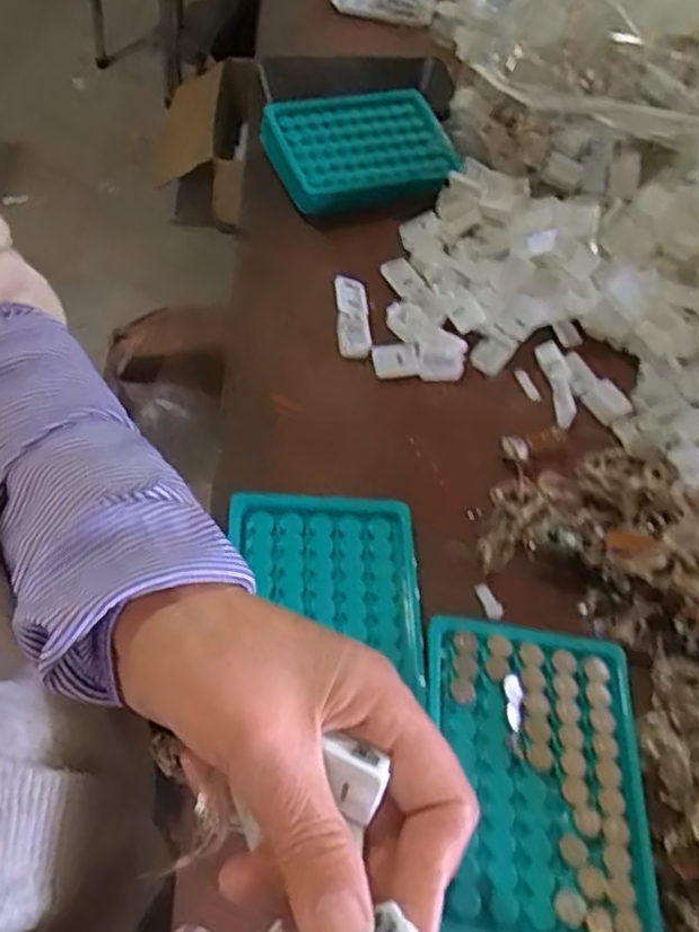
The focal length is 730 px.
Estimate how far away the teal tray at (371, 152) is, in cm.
53.8
